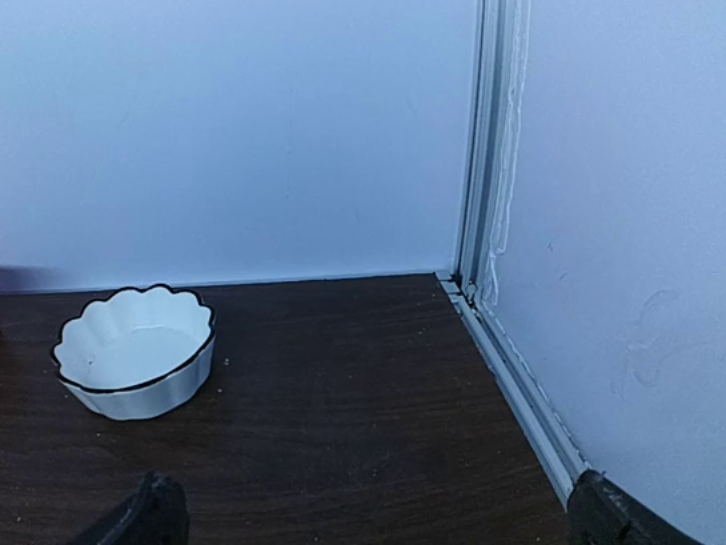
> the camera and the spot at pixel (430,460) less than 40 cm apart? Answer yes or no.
yes
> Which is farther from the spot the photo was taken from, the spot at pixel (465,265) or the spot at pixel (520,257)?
the spot at pixel (465,265)
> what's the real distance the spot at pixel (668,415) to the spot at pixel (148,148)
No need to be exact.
roughly 49 cm
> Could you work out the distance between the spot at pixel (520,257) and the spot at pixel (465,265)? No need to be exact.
roughly 10 cm
